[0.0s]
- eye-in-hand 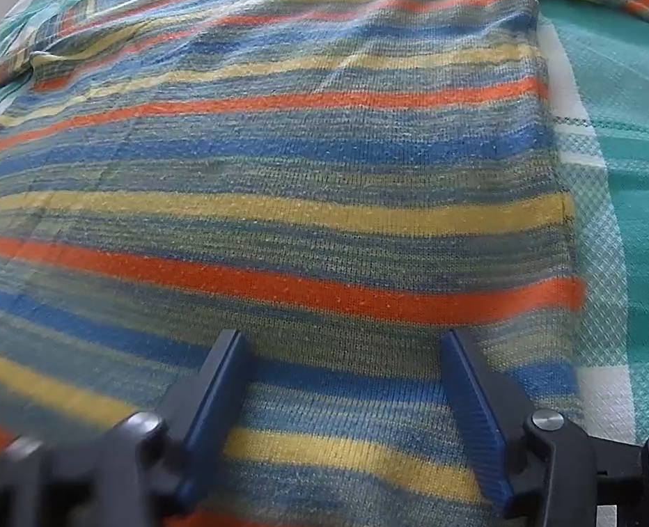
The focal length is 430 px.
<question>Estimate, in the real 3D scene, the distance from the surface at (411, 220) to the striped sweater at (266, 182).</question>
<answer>5.1 cm</answer>
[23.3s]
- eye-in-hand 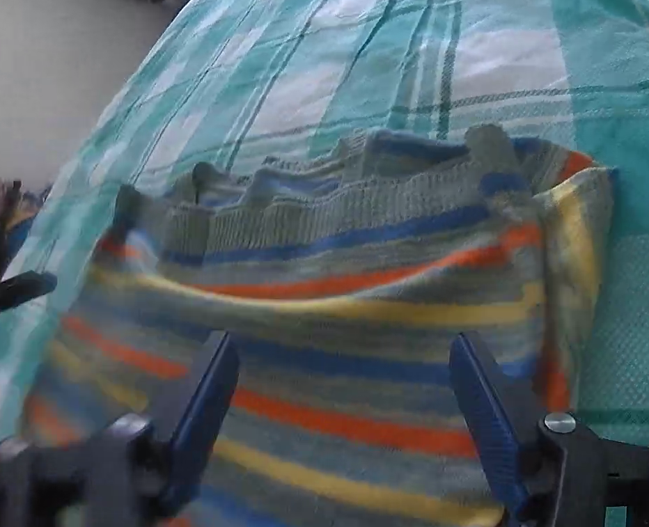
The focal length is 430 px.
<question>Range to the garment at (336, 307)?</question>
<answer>19.9 cm</answer>
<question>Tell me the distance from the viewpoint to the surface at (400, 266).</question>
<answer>19.6 cm</answer>
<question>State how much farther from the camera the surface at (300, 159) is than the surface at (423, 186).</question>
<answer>7.3 cm</answer>
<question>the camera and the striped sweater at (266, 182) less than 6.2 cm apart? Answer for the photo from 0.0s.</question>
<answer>no</answer>
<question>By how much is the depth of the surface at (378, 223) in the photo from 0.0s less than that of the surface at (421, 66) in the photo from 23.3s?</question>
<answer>14.4 cm</answer>
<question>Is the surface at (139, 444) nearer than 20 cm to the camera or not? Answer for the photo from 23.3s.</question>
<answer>yes</answer>
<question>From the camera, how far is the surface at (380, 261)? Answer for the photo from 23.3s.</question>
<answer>20.3 cm</answer>
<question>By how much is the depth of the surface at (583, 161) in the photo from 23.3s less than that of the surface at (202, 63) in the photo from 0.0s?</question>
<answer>2.6 cm</answer>
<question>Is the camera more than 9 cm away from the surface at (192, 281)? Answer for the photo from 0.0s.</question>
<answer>yes</answer>
